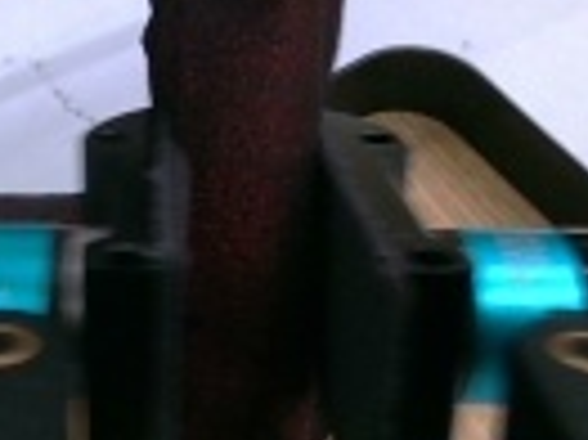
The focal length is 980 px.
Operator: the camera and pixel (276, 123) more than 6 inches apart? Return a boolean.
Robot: false
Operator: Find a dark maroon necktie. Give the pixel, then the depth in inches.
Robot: (235, 127), 3.6 inches
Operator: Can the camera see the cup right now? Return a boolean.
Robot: false
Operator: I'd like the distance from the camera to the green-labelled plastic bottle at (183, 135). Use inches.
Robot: not in view
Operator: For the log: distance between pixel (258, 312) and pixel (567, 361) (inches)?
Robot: 1.2
